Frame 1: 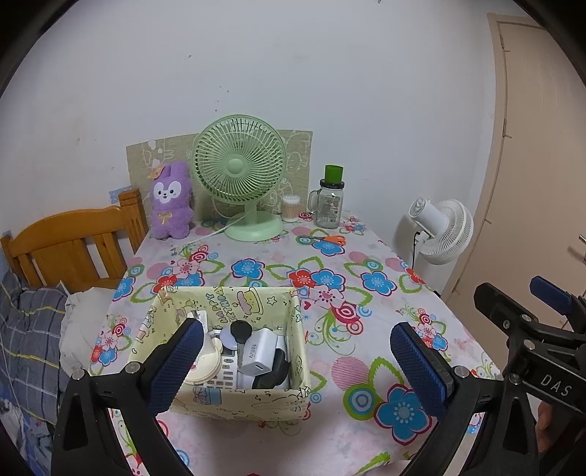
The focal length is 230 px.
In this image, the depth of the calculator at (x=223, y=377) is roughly 0.25 m.
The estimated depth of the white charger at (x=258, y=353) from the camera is 0.26 m.
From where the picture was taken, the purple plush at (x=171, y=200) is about 0.55 m away.
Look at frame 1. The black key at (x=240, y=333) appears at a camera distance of 0.29 m.
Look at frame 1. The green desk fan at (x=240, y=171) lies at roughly 0.45 m from the camera.
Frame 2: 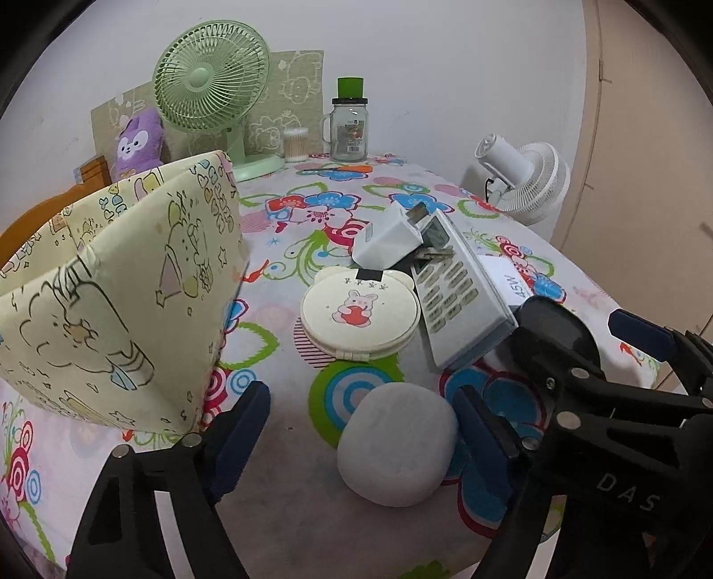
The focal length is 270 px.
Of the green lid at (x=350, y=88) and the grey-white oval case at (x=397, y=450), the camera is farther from the green lid.
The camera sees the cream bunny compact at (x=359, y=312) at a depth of 0.16 m.
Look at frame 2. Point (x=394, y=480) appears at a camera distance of 0.09 m.
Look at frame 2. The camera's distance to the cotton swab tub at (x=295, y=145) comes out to 0.50 m.
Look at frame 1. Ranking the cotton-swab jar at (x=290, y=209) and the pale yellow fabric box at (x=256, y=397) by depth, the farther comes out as the cotton-swab jar.
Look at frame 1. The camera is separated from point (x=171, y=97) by 0.46 m.
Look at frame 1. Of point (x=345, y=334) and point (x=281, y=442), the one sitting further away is point (x=345, y=334).
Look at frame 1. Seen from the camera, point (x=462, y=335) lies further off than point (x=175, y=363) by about 0.26 m.
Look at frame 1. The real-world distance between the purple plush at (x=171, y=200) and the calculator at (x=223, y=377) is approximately 0.50 m.
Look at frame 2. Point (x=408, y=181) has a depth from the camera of 0.40 m.
